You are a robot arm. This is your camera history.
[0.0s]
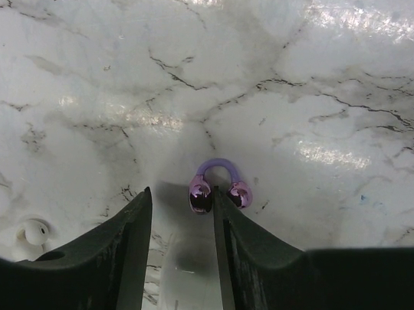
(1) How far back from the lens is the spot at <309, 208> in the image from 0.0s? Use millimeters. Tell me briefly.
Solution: Depth: 147 mm.
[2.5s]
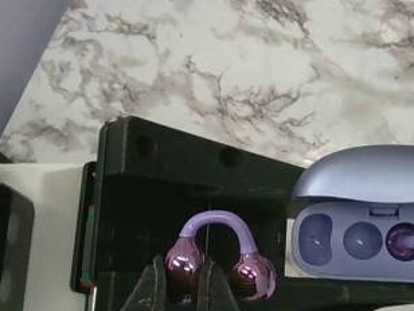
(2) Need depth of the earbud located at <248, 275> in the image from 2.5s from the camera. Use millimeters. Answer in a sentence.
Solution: The earbud located at <248, 275> in the image from 2.5s sits about 139 mm away.
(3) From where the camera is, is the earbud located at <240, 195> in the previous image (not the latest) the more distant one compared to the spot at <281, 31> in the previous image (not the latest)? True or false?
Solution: true
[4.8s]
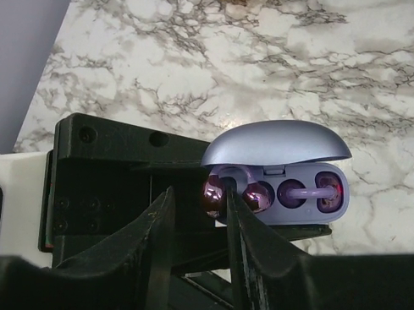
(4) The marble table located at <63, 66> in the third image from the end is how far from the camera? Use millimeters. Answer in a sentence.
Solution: That's 142 mm.
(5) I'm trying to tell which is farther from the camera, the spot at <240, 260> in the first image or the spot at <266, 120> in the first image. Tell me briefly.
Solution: The spot at <266, 120> in the first image, I'd say.
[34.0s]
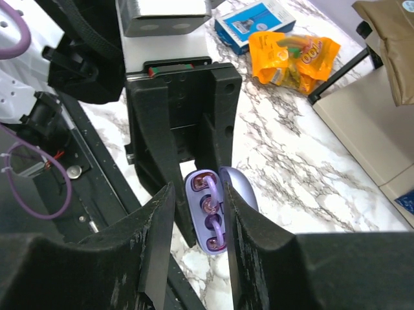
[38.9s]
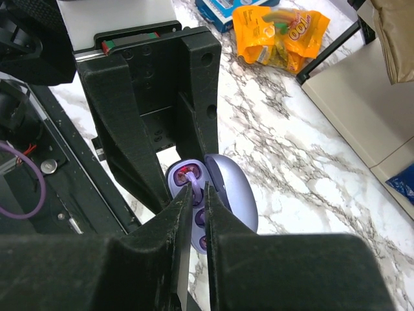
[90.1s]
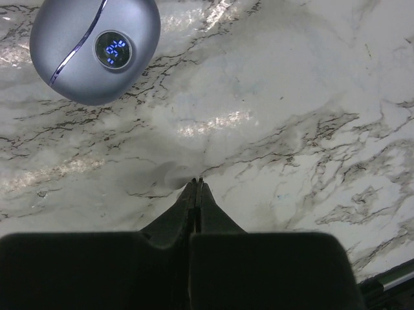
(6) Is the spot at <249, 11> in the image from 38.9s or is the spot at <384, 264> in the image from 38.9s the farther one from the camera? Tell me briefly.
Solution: The spot at <249, 11> in the image from 38.9s.
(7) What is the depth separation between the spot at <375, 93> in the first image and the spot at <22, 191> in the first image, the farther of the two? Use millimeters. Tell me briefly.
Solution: Roughly 47 mm farther from the camera.
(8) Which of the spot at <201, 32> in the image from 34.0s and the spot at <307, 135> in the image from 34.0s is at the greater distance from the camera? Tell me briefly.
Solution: The spot at <307, 135> in the image from 34.0s, I'd say.
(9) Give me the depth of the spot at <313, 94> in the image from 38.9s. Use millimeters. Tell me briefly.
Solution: Depth: 557 mm.
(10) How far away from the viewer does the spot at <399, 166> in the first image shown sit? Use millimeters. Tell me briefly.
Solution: Depth: 134 mm.
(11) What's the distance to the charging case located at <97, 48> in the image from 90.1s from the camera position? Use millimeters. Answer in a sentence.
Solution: That's 110 mm.
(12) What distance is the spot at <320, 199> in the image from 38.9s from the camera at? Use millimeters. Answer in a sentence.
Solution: It's roughly 509 mm from the lens.
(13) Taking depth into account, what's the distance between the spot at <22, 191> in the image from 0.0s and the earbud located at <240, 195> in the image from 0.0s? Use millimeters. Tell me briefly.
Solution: Close to 128 mm.
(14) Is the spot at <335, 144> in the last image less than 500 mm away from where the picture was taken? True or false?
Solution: true
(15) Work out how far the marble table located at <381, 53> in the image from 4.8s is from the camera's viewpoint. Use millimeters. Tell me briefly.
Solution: About 402 mm.
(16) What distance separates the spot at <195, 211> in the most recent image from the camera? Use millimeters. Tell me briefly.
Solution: Estimated at 101 mm.
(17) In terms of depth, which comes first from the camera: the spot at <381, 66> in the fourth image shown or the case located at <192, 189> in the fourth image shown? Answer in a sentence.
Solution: The case located at <192, 189> in the fourth image shown is the nearer one.
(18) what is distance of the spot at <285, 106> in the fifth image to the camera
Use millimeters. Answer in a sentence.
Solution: The spot at <285, 106> in the fifth image sits about 567 mm away.
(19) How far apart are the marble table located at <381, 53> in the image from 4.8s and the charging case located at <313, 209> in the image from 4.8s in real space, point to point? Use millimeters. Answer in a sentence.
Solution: It's about 343 mm.
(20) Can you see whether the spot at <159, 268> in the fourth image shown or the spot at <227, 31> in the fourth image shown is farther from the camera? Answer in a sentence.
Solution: The more distant is the spot at <227, 31> in the fourth image shown.
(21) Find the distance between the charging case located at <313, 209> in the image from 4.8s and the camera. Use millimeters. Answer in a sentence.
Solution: It's 143 mm away.
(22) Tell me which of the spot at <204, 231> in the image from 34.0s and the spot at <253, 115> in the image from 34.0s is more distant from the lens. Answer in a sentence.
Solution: The spot at <253, 115> in the image from 34.0s is deeper.
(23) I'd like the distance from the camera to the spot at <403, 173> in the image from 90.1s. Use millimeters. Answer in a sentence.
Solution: I'd estimate 245 mm.
